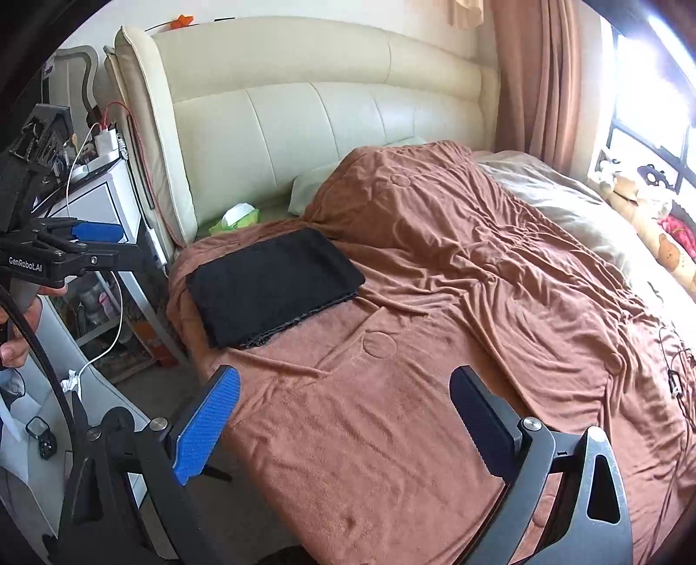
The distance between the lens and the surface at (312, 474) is 0.242 m.
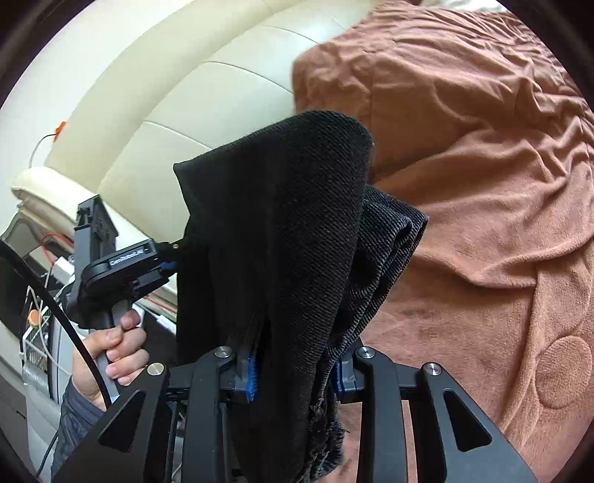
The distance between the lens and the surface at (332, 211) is 0.061 m.
